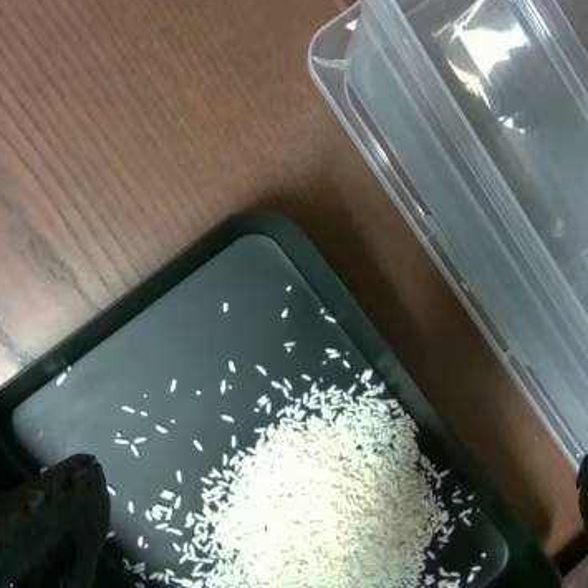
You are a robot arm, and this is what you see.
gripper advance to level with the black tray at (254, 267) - 19.0 cm.
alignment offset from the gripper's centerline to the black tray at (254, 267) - Left by 4.5 cm and down by 4.2 cm.
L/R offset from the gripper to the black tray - Left by 4.5 cm.
